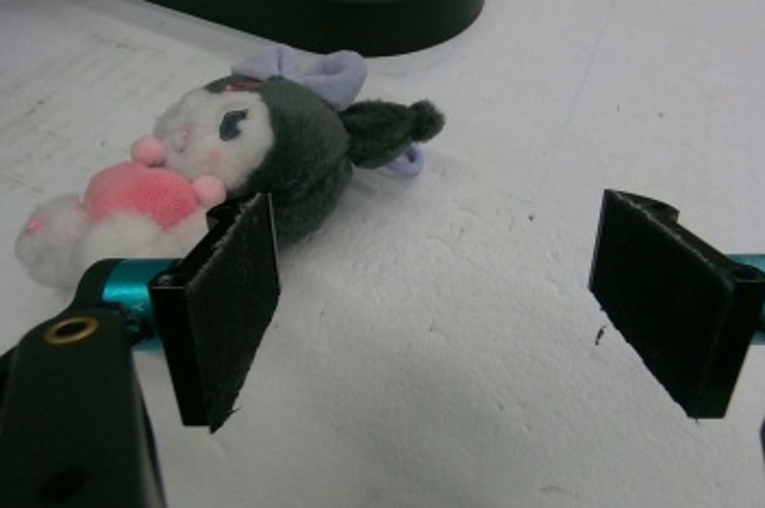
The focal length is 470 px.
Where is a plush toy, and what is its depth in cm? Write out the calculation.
Location: (268, 133)
Opposite edges: (39, 281), (355, 102)
Apparent size = sqrt((355 - 39)^2 + (281 - 102)^2) = 363 px
Real size ≈ 10.5 cm
Depth = focal length * real size / apparent size = 470 * 10.5 / 363 = 13.6 cm
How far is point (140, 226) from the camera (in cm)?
11.5
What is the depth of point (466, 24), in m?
0.27
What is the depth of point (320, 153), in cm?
14.5
